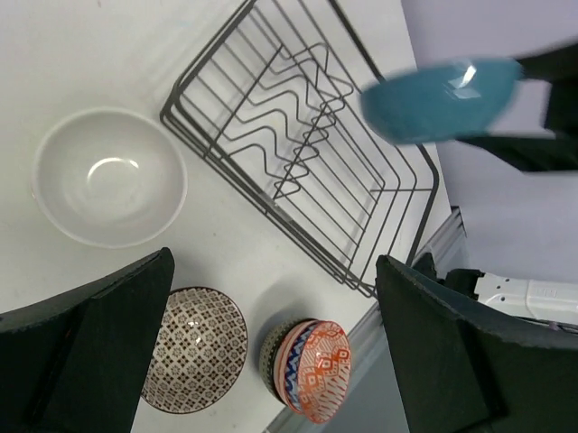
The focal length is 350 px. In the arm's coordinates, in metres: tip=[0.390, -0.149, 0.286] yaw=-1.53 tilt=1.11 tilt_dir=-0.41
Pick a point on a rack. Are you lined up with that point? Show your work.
Rack: at (298, 153)
Going straight down, the gripper lands at: (128, 248)
Offset right in the picture ≈ 0.259 m
Offset up in the picture ≈ 0.139 m
Picture right, in the arm's axes = (cos(yaw), sin(yaw)) = (cos(-1.53), sin(-1.53)) = (0.041, -0.999)
Picture up, in the arm's axes = (-sin(yaw), cos(yaw)) = (0.999, 0.041)
Move = offset right × picture right + offset up × picture up = 0.259 × (0.041, -0.999) + 0.139 × (0.999, 0.041) = (0.149, -0.253) m
New position = tip + move = (0.390, -0.149) + (0.149, -0.253) = (0.539, -0.402) m
Distance to move = √(0.149² + (-0.253)²) = 0.294 m
Lined up (within 0.02 m)? 0.294 ≥ 0.02, so no
